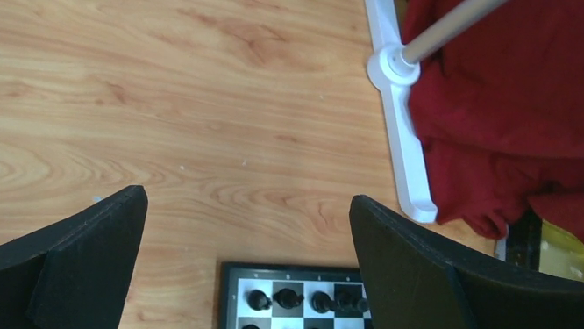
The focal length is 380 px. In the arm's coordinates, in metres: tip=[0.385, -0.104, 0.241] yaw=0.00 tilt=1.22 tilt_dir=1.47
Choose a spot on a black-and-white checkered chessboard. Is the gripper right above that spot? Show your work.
Black-and-white checkered chessboard: at (245, 276)
Spot straight below the gripper: (183, 246)
Gap right in the picture ≈ 0.057 m
Gap up in the picture ≈ -0.025 m
Picture right, in the arm's axes = (cos(yaw), sin(yaw)) = (cos(0.00), sin(0.00)) = (1.000, 0.000)
Picture up, in the arm's axes = (-sin(yaw), cos(yaw)) = (0.000, 1.000)
Move = gap right * picture right + gap up * picture up = 0.057 * (1.000, 0.000) + (-0.025) * (0.000, 1.000) = (0.057, -0.025) m
New position = tip + move = (0.385, -0.104) + (0.057, -0.025) = (0.442, -0.129) m
Length of the move = sqrt(0.057^2 + (-0.025)^2) = 0.062 m
Lined up (within 0.02 m)? 0.062 >= 0.02, so no
